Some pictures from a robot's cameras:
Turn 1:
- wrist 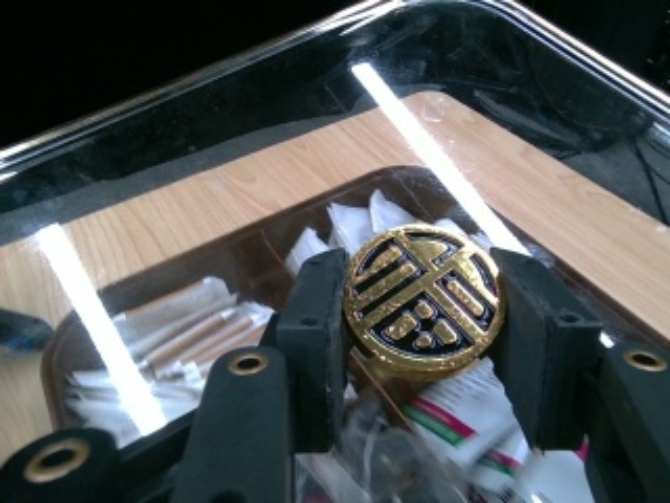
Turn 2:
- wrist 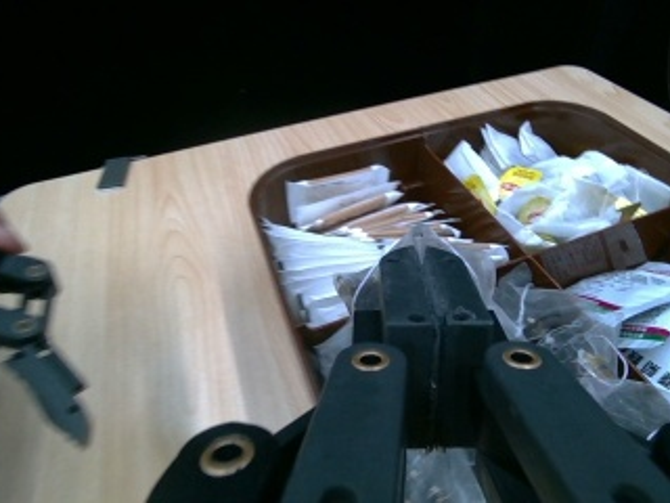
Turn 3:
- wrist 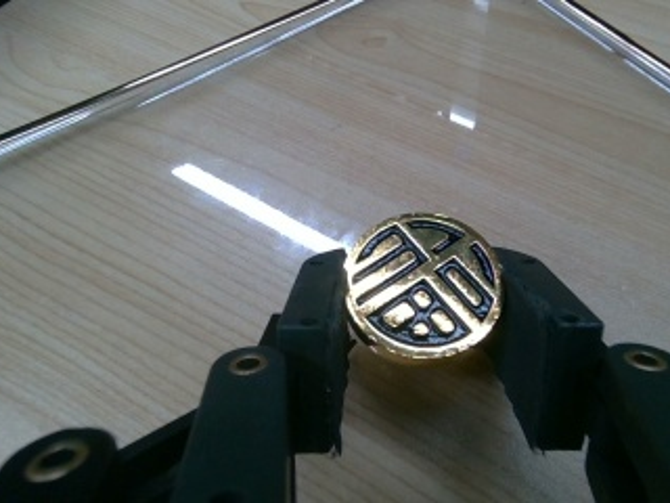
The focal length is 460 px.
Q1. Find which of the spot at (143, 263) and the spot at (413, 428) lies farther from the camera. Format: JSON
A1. {"answer": "spot at (143, 263)"}

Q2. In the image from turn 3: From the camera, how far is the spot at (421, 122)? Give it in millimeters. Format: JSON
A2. {"answer_mm": 149}

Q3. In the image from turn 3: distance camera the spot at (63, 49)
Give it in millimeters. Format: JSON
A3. {"answer_mm": 187}

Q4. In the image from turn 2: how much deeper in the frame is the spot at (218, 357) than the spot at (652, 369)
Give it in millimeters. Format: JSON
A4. {"answer_mm": 72}

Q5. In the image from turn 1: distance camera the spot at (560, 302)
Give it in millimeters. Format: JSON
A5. {"answer_mm": 74}

